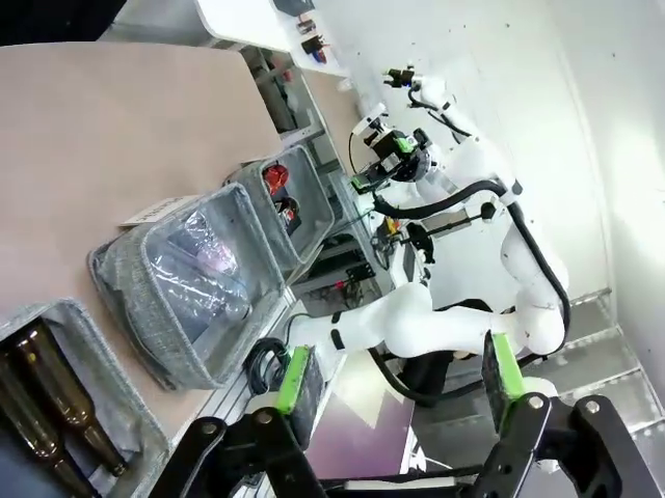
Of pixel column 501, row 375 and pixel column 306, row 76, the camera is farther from pixel column 306, row 76.
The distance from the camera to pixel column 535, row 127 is 280 centimeters.
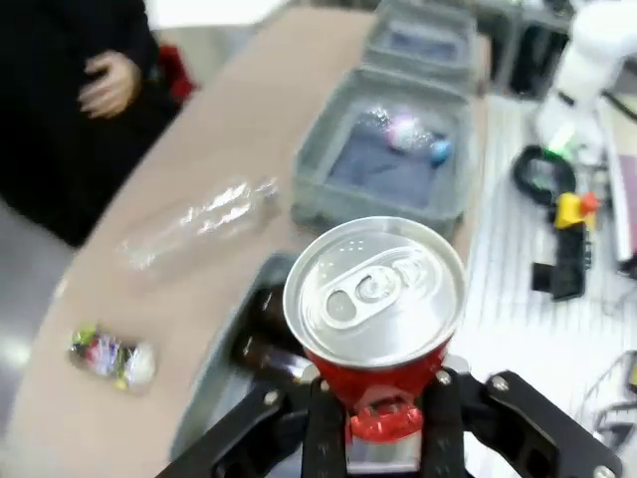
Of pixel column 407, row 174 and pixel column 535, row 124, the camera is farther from pixel column 535, row 124.
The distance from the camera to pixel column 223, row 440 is 9 centimeters.
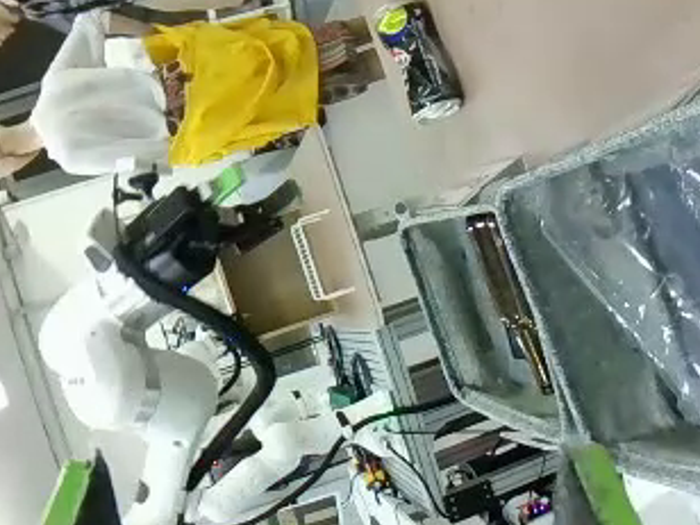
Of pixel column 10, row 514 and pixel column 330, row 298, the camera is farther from pixel column 10, row 514.
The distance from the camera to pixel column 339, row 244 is 236 centimeters.
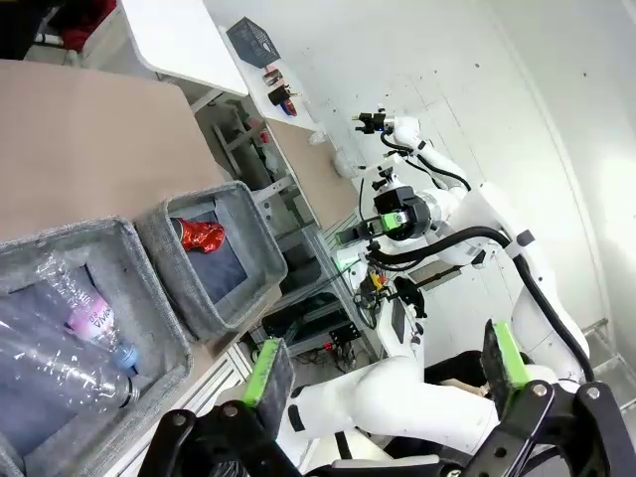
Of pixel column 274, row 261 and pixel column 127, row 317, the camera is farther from pixel column 274, row 261.
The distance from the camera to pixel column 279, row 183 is 173 centimeters.
